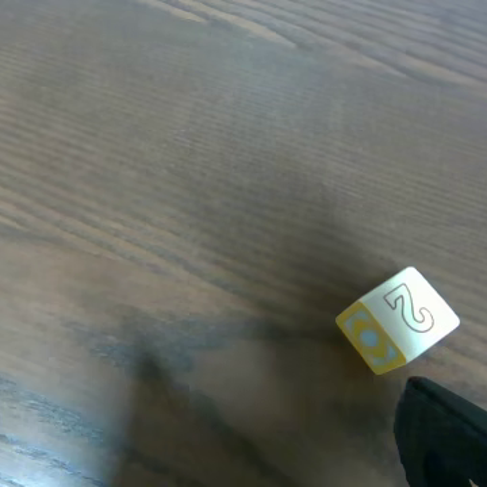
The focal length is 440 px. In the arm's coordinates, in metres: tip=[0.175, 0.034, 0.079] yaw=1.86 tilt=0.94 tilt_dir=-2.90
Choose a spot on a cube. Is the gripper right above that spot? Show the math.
Cube: at (401, 318)
Spot straight below the gripper: (176, 433)
Gap right in the image: about 0.086 m
Gap up in the image: about 0.039 m
Image right, in the arm's axes = (cos(yaw), sin(yaw)) = (cos(1.86), sin(1.86)) = (-0.285, 0.958)
Image up, in the arm's axes = (-sin(yaw), cos(yaw)) = (-0.958, -0.285)
Move = gap right * image right + gap up * image up = 0.086 * (-0.285, 0.958) + 0.039 * (-0.958, -0.285) = (-0.062, 0.071) m
Target = tip + move = (0.175, 0.034) + (-0.062, 0.071) = (0.113, 0.105) m
Distance to move = sqrt((-0.062)^2 + 0.071^2) = 0.094 m
Lined up (within 0.02 m)? 0.094 >= 0.02, so no
